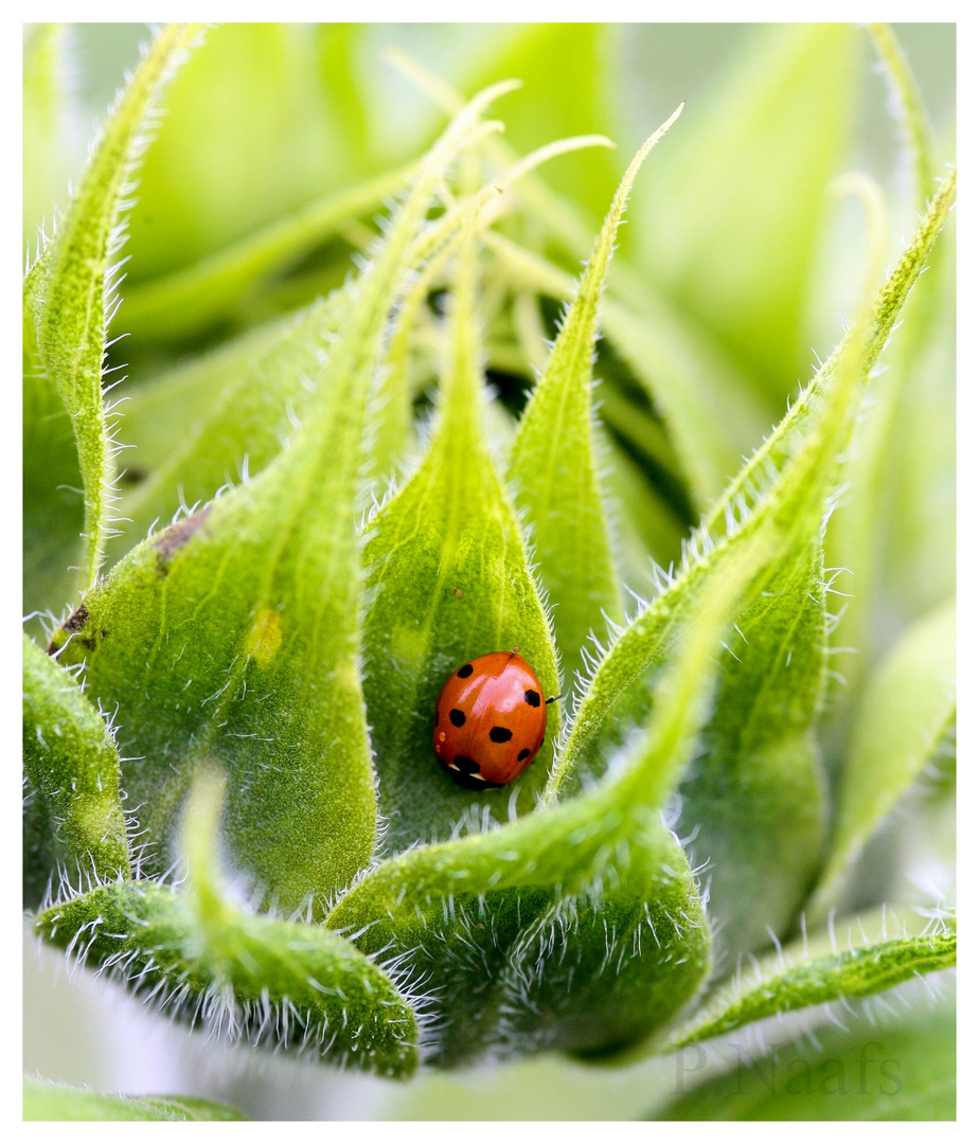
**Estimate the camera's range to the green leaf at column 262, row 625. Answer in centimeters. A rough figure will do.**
8cm.

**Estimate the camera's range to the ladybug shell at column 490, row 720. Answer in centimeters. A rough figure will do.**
8cm.

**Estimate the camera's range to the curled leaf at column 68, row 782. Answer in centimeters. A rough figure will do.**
8cm.

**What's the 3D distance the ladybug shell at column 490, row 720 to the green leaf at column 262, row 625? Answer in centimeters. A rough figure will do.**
My estimate is 1cm.

